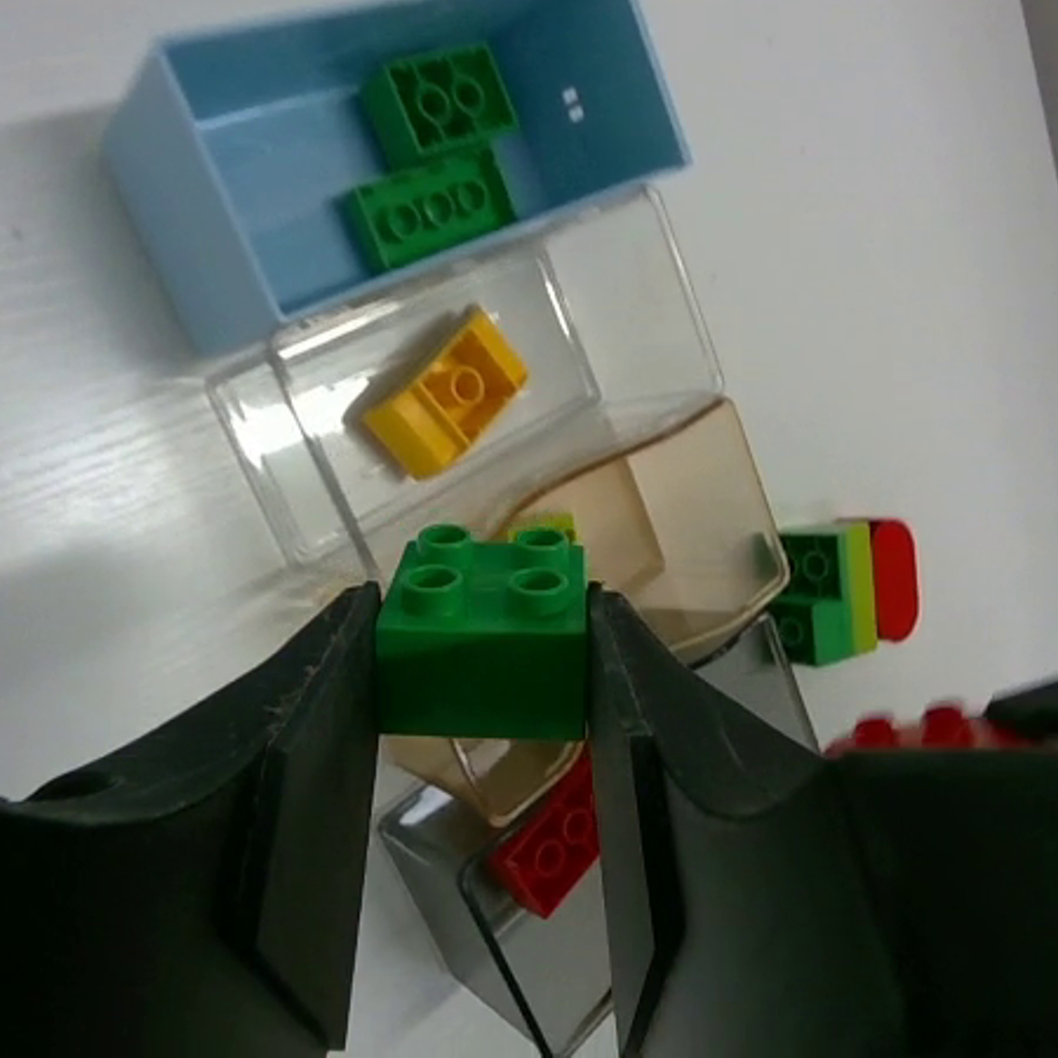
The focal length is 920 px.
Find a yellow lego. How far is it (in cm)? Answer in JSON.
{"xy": [431, 422], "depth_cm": 31.9}
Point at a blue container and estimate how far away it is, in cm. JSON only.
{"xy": [238, 142], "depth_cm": 30.0}
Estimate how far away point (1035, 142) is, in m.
0.629
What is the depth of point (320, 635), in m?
0.120
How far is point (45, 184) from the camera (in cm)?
27.0
